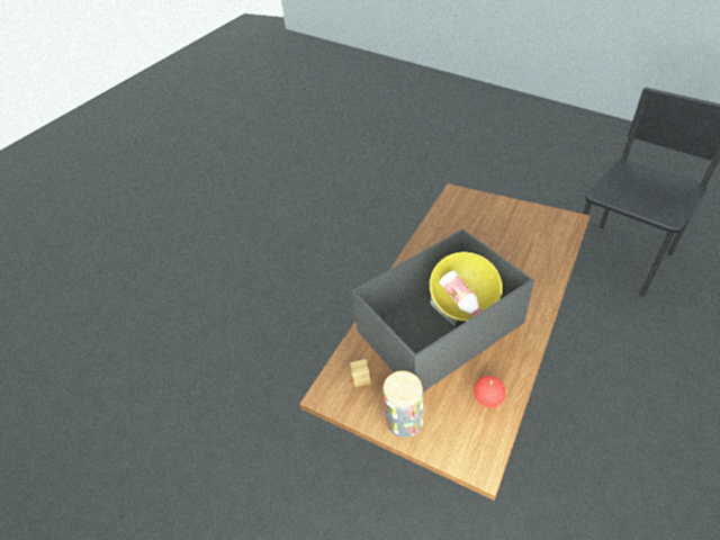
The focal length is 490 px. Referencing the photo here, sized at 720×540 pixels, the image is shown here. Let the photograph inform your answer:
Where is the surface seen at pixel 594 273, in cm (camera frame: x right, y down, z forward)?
(126.7, 2.1, 264.9)

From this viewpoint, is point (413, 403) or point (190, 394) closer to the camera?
point (413, 403)

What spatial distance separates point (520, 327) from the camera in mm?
1335

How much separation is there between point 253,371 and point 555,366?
1.432m

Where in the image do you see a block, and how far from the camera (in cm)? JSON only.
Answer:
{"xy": [360, 372], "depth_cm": 121.8}

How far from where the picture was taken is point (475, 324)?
117.5 cm

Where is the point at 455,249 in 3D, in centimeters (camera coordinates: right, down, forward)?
(27.4, -6.0, 141.2)

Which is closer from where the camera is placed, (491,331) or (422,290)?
(491,331)

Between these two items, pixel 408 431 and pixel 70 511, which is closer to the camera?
pixel 408 431

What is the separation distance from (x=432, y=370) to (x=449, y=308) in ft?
0.614

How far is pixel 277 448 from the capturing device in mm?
2115

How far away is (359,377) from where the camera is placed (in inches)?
48.27

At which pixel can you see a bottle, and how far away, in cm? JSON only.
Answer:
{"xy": [460, 294], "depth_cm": 123.3}

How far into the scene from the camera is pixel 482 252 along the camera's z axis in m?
1.351

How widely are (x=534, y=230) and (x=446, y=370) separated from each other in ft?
2.115

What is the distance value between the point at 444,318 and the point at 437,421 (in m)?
0.311

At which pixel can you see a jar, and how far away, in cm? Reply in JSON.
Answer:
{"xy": [403, 404], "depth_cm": 103.9}

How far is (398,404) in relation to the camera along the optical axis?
1042 mm

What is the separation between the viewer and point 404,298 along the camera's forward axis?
1.406 meters

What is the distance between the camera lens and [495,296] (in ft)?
4.147
